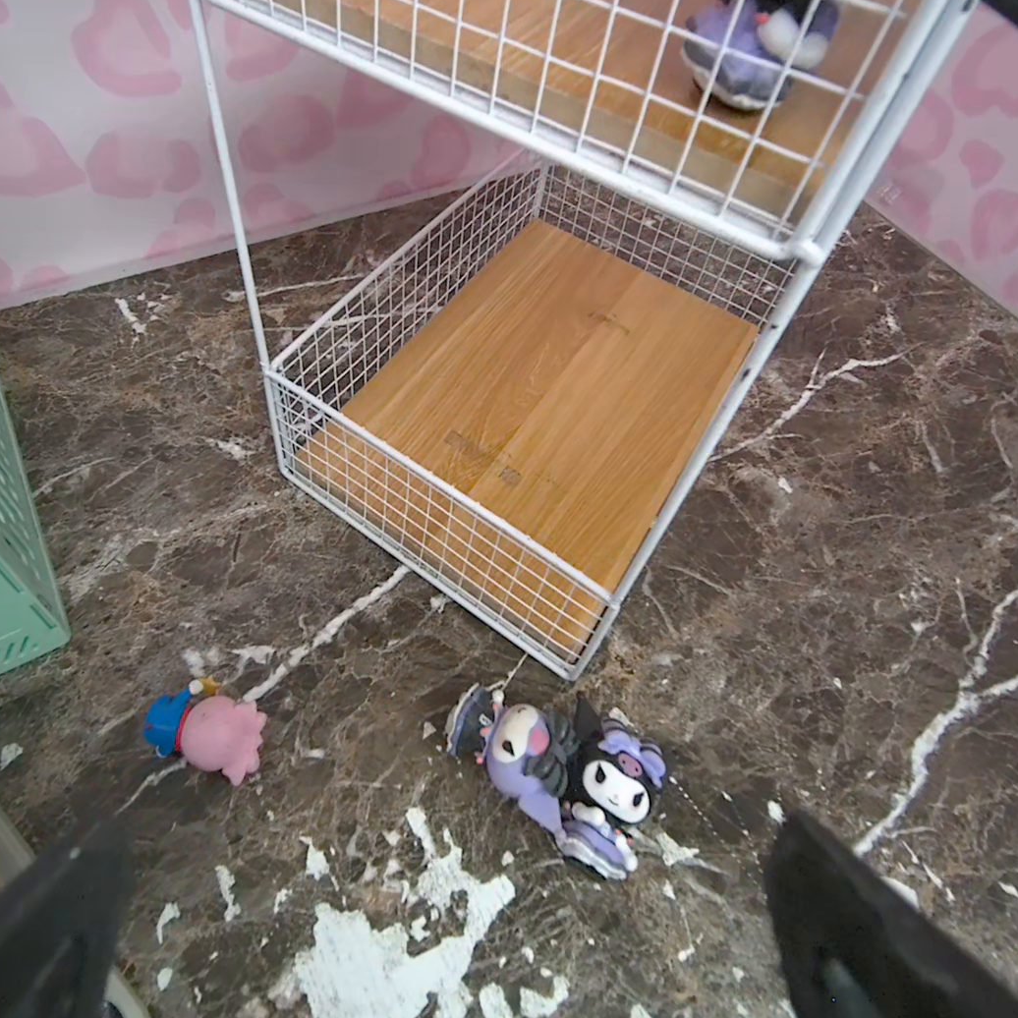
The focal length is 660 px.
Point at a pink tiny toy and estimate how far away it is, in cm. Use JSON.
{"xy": [203, 728], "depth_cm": 28.6}
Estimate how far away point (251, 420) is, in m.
0.413
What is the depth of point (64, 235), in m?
0.474
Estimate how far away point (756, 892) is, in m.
0.291
